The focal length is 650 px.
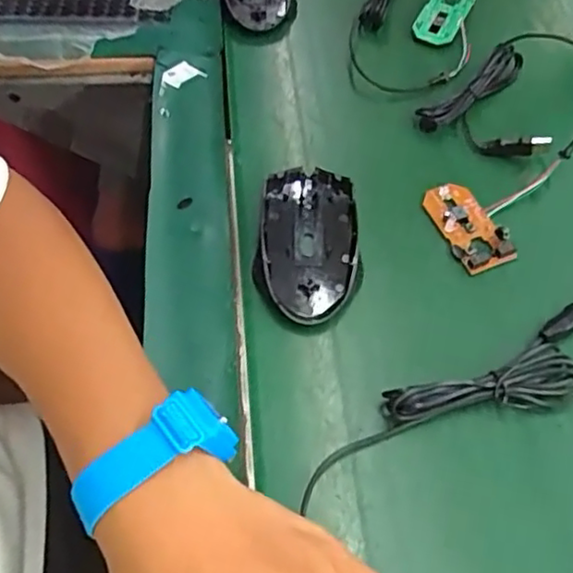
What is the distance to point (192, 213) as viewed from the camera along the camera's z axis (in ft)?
1.370

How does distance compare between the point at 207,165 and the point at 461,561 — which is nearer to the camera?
the point at 461,561

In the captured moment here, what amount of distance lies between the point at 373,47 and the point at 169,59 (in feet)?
0.551

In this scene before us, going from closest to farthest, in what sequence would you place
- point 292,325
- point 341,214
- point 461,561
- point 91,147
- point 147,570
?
point 147,570
point 461,561
point 292,325
point 341,214
point 91,147

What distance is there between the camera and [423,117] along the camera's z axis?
0.468 m

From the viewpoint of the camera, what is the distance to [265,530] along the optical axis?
0.267 meters

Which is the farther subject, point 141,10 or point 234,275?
point 141,10

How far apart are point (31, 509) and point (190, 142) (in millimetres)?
271

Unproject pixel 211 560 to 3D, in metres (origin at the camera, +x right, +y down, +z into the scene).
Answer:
(-0.028, 0.101, 0.252)

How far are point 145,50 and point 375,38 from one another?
191 mm

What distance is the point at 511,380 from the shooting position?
35.6cm

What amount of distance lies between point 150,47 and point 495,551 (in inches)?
16.73

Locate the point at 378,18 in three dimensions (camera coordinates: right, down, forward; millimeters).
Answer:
(77, -227, 526)

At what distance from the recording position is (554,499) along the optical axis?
335mm

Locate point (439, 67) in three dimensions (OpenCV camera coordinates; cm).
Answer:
(12.3, -17.8, 50.5)

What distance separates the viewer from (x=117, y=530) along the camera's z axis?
0.260 metres

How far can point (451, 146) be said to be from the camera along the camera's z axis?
0.471 metres

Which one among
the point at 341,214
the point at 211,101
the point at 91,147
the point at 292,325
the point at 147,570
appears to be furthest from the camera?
the point at 91,147

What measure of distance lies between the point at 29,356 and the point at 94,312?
0.037 metres

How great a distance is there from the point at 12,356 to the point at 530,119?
439 mm

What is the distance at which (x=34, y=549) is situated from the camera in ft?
1.449

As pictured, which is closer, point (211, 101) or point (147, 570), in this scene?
point (147, 570)

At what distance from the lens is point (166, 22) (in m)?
0.515
